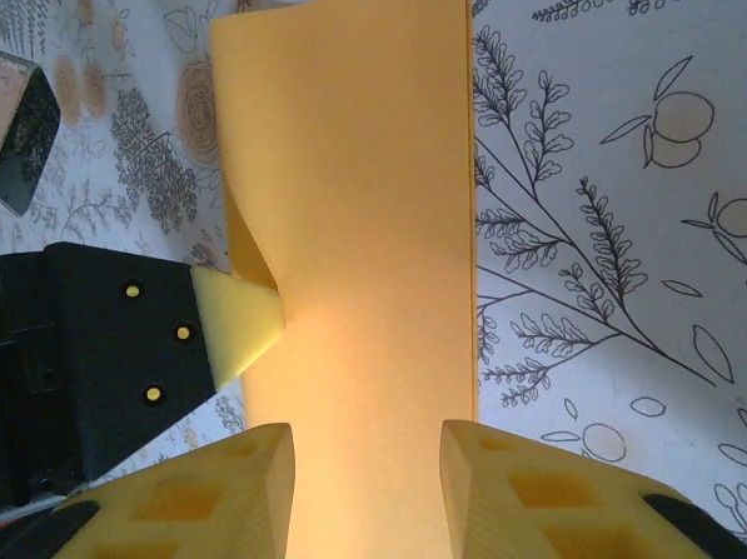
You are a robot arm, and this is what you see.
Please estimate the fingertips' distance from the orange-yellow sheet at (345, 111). Around 0.091 m to the orange-yellow sheet at (345, 111).
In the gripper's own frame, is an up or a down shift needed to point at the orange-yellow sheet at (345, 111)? In gripper coordinates, the vertical direction toward the orange-yellow sheet at (345, 111) is up.
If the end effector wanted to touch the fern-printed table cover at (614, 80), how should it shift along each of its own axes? You'd move 0.048 m to the right, 0.063 m up and 0.029 m forward.
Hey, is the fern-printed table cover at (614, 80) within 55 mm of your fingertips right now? no
